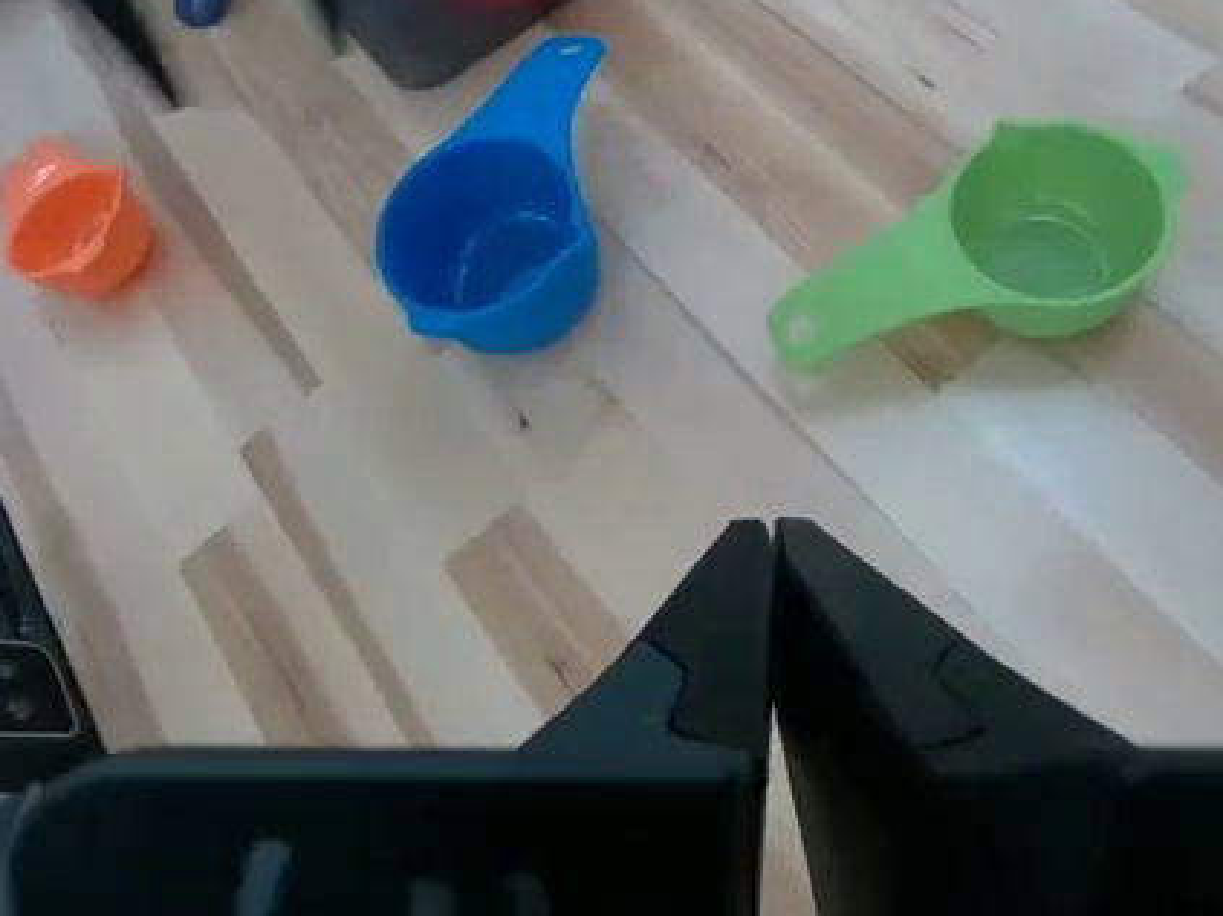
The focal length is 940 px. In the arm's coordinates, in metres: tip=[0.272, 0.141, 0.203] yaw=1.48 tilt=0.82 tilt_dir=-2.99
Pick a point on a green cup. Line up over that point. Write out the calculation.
Green cup: pixel (1033, 241)
Spot straight below the gripper: (885, 724)
Offset right in the picture ≈ 0.067 m
Offset up in the picture ≈ 0.165 m
Picture right, in the arm's axes = (cos(yaw), sin(yaw)) = (cos(1.48), sin(1.48)) = (0.091, 0.996)
Picture up, in the arm's axes = (-sin(yaw), cos(yaw)) = (-0.996, 0.091)
Move = offset right × picture right + offset up × picture up = 0.067 × (0.091, 0.996) + 0.165 × (-0.996, 0.091) = (-0.158, 0.082) m
New position = tip + move = (0.272, 0.141) + (-0.158, 0.082) = (0.114, 0.223) m
Distance to move = √((-0.158)² + 0.082²) = 0.178 m
Already lined up (within 0.02 m)? 0.178 ≥ 0.02, so no
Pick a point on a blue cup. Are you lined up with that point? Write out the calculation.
Blue cup: pixel (487, 255)
Spot straight below the gripper: (885, 724)
Offset right in the picture ≈ -0.148 m
Offset up in the picture ≈ 0.187 m
Picture right, in the arm's axes = (cos(yaw), sin(yaw)) = (cos(1.48), sin(1.48)) = (0.091, 0.996)
Picture up, in the arm's axes = (-sin(yaw), cos(yaw)) = (-0.996, 0.091)
Move = offset right × picture right + offset up × picture up = -0.148 × (0.091, 0.996) + 0.187 × (-0.996, 0.091) = (-0.200, -0.130) m
New position = tip + move = (0.272, 0.141) + (-0.200, -0.130) = (0.072, 0.011) m
Distance to move = √((-0.200)² + (-0.130)²) = 0.239 m
Lined up (within 0.02 m)? 0.239 ≥ 0.02, so no
